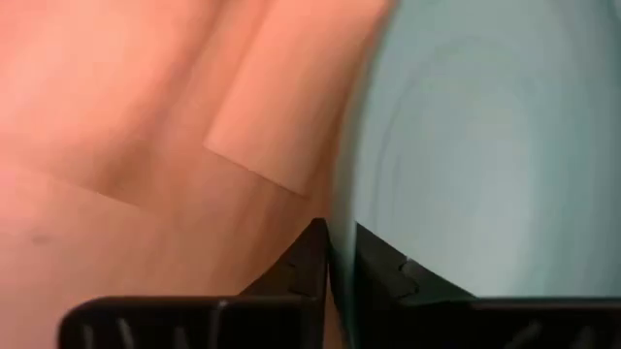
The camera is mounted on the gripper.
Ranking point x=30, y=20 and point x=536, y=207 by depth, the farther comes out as point x=536, y=207.
